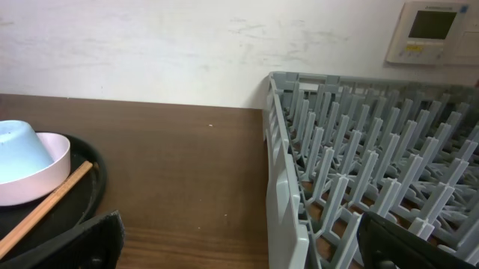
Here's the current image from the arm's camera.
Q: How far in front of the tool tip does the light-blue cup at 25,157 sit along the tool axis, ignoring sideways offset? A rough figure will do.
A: 0.19 m.
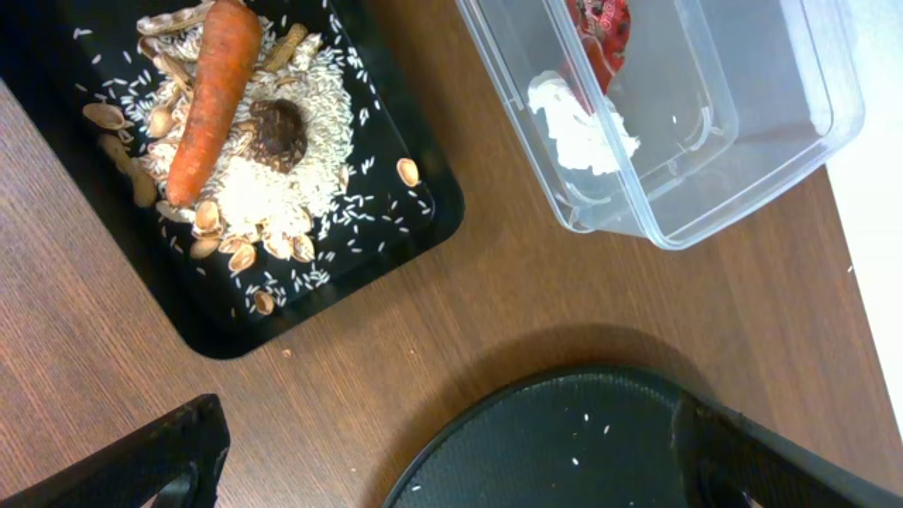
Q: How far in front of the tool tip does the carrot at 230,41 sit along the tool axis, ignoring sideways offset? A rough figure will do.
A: 0.21 m.
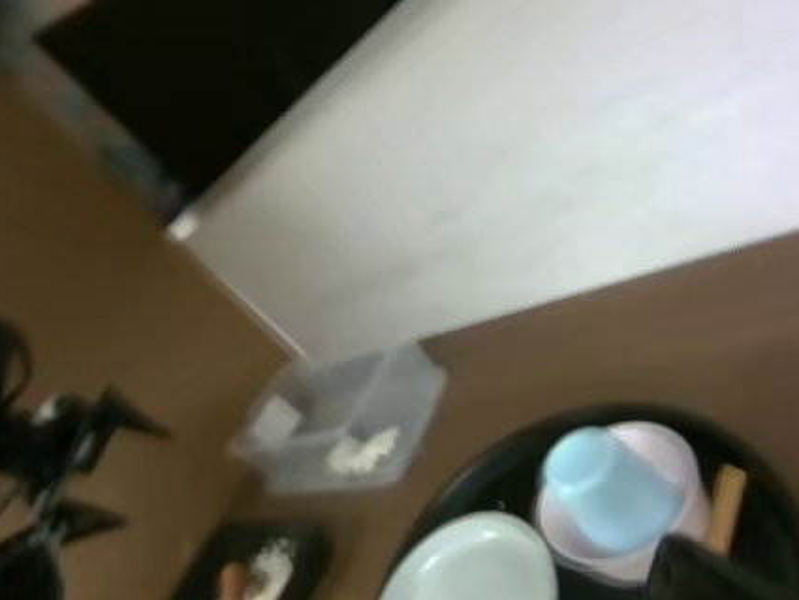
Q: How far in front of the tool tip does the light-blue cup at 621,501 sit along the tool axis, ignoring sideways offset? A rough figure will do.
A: 0.25 m.
